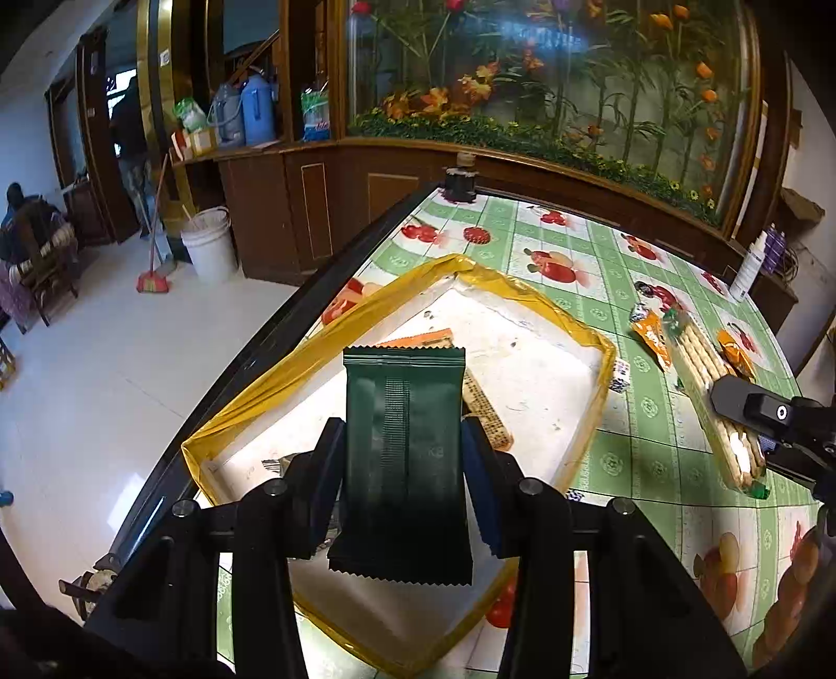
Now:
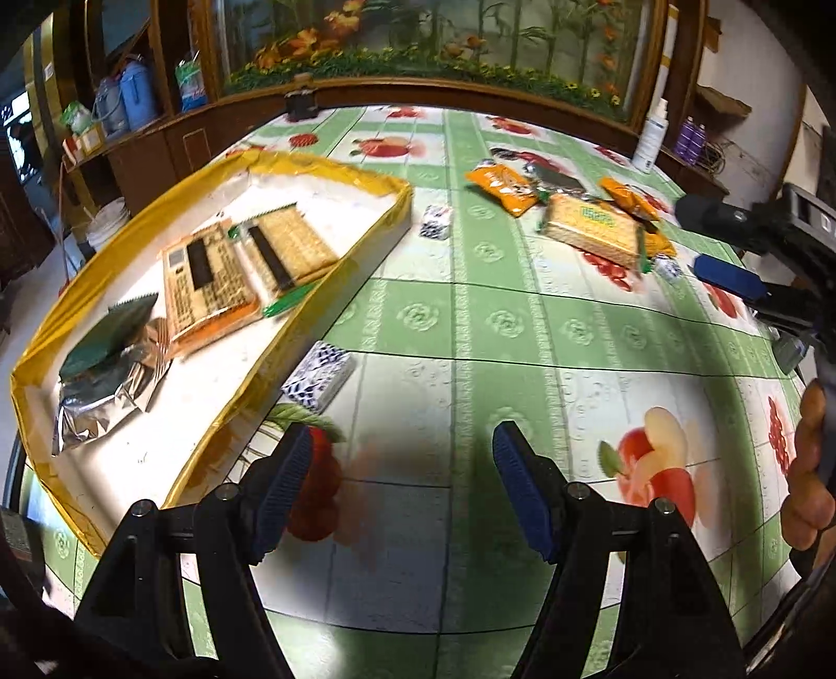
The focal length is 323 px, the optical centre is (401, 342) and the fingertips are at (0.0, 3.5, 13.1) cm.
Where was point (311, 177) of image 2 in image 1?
[523, 306]
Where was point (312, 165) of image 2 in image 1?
[528, 296]
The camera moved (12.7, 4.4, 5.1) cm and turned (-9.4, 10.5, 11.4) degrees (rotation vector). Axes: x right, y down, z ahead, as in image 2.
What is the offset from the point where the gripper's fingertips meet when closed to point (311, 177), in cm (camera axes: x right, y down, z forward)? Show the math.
In image 1: (523, 306)
Lens distortion: too large to triangulate
Depth by eye ≈ 24.7 cm
Right of the camera ≈ -7.9 cm
Down from the camera ≈ -14.4 cm
Offset = (right, down, depth) - fingertips = (-7.9, -14.4, 24.7) - (0.0, 3.5, 13.1) = (-7.9, -17.9, 11.6) cm
Between the fingers? no
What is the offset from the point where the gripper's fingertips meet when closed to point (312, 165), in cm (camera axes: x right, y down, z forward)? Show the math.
In image 1: (528, 296)
Lens distortion: too large to triangulate
Depth by eye ≈ 24.1 cm
Right of the camera ≈ -7.7 cm
Down from the camera ≈ -15.3 cm
Offset = (right, down, depth) - fingertips = (-7.7, -15.3, 24.1) - (0.0, 3.5, 13.1) = (-7.7, -18.8, 11.0) cm
Between the fingers? no
